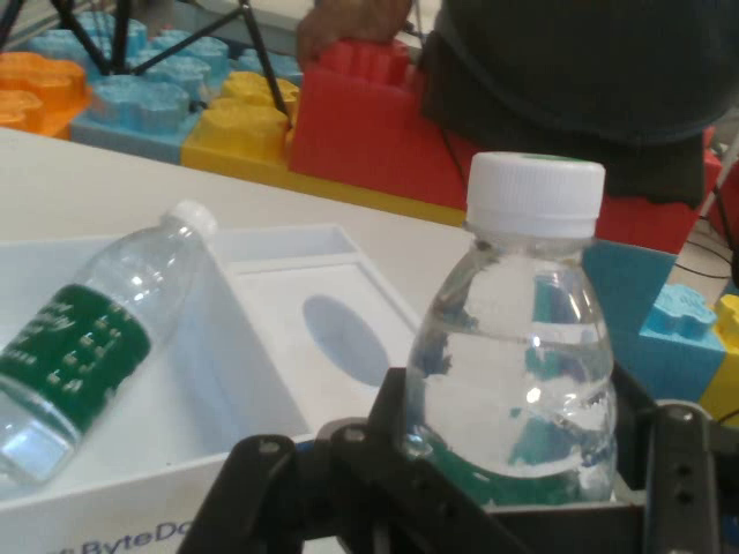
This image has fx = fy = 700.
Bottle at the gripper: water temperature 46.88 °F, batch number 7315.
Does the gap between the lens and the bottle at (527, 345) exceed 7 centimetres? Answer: yes
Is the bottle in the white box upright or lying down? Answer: Lying down, tilted
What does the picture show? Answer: A black gripper is at a clear bottle with a white cap, while another bottle with a green label lies in a white box on a white table, with large colorful toy-like bricks behind.
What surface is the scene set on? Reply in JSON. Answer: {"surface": "white tabletop"}
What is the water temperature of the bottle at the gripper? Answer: The water temperature is 46.88 °F.
